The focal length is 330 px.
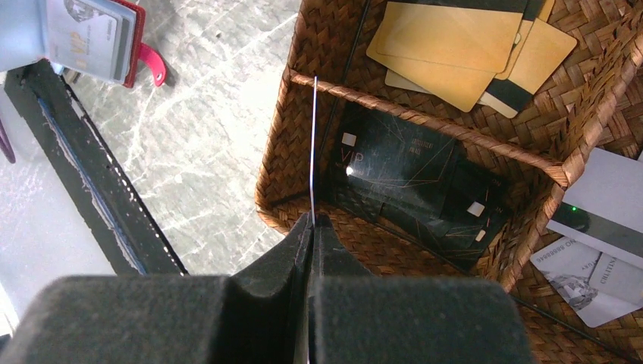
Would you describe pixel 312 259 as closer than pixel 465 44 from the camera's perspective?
Yes

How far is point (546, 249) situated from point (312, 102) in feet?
0.590

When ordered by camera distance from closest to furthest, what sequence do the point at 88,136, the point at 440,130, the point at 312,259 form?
the point at 312,259 < the point at 440,130 < the point at 88,136

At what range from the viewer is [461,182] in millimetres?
225

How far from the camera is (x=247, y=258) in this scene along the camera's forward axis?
0.334 meters

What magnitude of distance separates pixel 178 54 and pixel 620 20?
357 millimetres

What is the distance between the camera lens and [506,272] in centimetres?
15.4

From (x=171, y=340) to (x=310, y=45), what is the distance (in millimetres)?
192

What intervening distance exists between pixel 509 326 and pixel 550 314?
9.30 inches

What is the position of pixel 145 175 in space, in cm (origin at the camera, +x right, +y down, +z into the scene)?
(-21.8, -0.6, 39.2)

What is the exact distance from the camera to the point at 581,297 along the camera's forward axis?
20.3 centimetres

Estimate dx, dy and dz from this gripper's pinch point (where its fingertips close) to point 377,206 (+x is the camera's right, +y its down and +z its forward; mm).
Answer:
(44, 2, 107)

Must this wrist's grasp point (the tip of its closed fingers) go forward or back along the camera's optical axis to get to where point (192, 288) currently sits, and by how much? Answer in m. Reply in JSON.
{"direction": "back", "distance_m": 0.117}

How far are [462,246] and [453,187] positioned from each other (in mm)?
42

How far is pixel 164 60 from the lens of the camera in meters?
0.350

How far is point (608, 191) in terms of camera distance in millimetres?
189

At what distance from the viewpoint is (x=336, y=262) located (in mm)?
89

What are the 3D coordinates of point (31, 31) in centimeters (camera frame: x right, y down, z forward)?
(-27.9, -14.0, 30.7)

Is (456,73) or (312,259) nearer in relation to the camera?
(312,259)

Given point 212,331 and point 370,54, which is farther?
point 370,54

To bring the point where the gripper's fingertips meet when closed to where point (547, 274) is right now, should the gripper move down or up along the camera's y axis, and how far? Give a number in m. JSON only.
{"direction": "down", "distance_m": 0.042}

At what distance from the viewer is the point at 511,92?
8.00 inches

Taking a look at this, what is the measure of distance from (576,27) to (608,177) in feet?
0.288

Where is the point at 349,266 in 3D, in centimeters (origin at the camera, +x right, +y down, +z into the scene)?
(0.6, 2.2, 8.6)

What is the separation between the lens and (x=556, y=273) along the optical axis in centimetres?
20.8

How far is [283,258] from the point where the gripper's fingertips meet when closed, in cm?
5.7

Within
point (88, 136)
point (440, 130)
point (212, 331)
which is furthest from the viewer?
point (88, 136)
